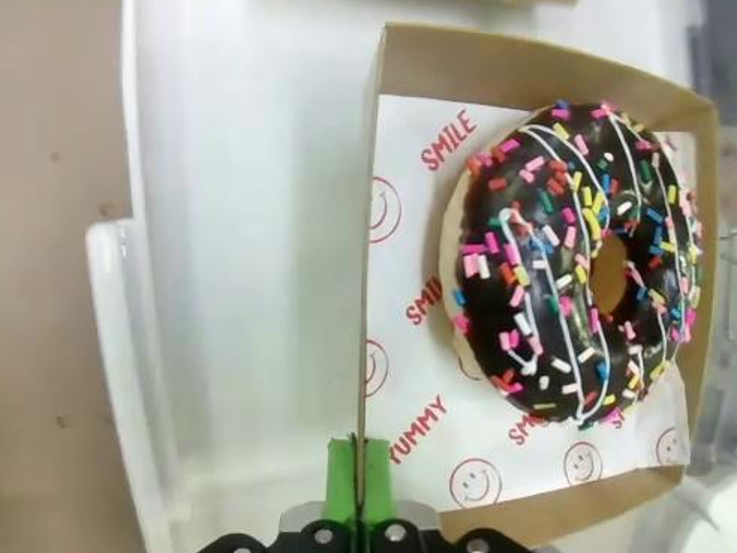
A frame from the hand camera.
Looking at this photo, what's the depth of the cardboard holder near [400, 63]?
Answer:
The cardboard holder near [400, 63] lies at roughly 123 millimetres from the camera.
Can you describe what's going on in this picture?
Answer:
A gripper with green tips is closed on the edge of an open cardboard box holding a chocolate-glazed donut with colorful sprinkles. The box is lined with white paper printed in red and sits in a white plastic container. A brownish surface is visible along the left side.
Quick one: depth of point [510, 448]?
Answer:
The camera's distance to point [510, 448] comes out to 153 millimetres.
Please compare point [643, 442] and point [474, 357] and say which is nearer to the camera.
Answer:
Point [643, 442] and point [474, 357] differ in depth, and the closer of them is point [474, 357].
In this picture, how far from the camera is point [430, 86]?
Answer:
From the viewpoint of this photo, point [430, 86] is 133 millimetres away.
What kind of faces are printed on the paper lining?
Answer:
Red smiley faces
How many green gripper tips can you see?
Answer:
There are two green gripper tips.
